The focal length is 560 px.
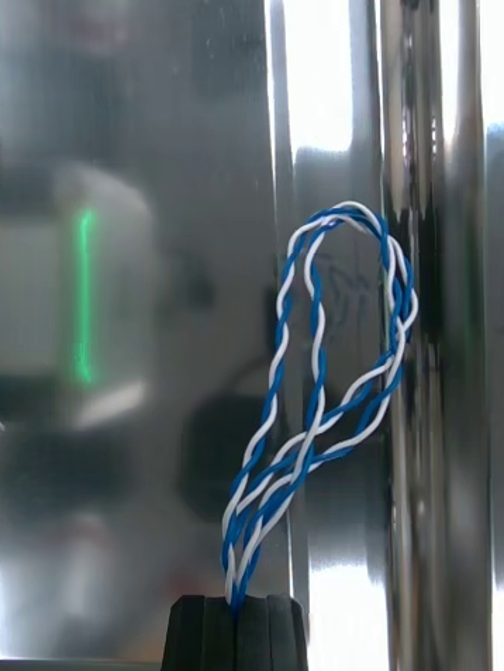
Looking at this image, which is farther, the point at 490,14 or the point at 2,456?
the point at 2,456

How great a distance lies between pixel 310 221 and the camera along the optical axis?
6.07 inches

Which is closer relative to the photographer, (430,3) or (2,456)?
(430,3)

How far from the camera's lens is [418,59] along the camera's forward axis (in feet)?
0.469

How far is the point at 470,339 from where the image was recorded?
0.426 feet

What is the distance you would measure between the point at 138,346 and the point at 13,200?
5.7 centimetres

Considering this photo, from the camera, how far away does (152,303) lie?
6.30 inches

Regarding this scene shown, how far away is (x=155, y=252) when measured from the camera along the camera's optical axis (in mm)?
159

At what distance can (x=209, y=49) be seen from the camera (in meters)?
0.155

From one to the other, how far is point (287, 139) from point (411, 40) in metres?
0.040

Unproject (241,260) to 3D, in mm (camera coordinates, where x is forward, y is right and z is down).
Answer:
(157, -3, -21)

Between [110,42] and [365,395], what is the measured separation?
0.403 feet

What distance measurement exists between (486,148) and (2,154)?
13.1 cm

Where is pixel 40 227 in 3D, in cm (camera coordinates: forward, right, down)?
(16.1, -6.2, -3.2)

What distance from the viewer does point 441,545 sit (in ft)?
0.492

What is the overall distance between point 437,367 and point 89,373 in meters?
0.098

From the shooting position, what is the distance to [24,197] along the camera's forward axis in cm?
16.1

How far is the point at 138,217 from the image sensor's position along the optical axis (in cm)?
15.9

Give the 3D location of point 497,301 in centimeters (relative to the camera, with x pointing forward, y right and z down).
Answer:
(12.3, 5.4, -0.7)
